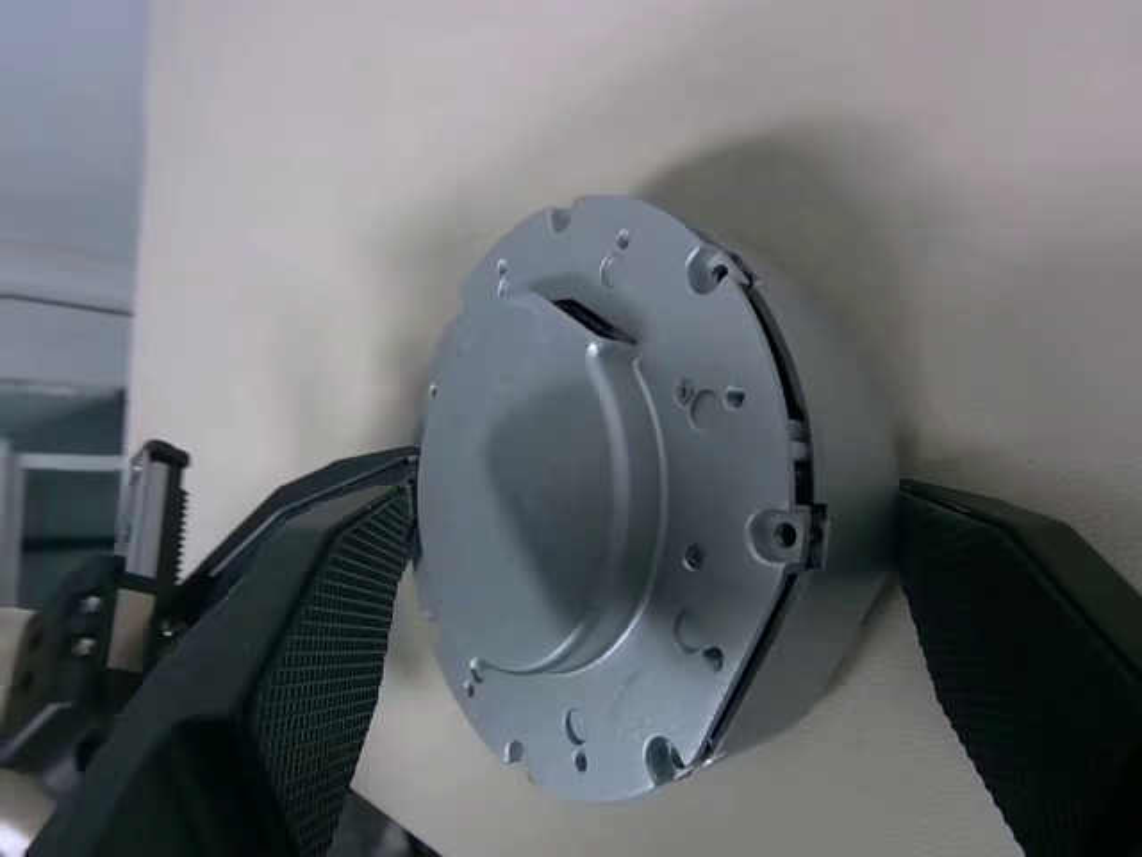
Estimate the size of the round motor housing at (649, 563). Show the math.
Real size ≈ 7.6 cm
Edges: (626, 797), (683, 223)
Apparent size = √((683 - 626)² + (797 - 223)²) = 577 px
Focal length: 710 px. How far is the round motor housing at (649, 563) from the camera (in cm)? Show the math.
Distance from the camera = focal length × real size / apparent size = 710 × 7.6 / 577 = 9.4 cm
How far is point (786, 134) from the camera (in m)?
0.13
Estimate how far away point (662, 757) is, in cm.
9.0
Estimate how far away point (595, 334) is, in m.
0.10
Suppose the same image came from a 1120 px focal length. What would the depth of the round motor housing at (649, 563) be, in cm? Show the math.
Distance from the camera = focal length × real size / apparent size = 1120 × 7.6 / 577 = 14.8 cm
